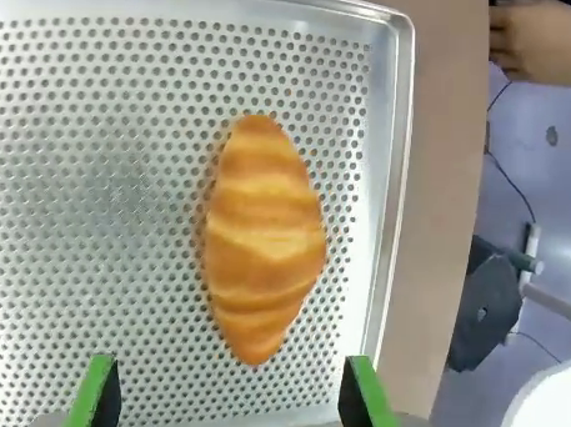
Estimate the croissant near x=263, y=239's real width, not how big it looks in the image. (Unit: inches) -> 2.7
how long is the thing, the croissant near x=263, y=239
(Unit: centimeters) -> 14.0
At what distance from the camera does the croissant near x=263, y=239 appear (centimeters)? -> 22.6
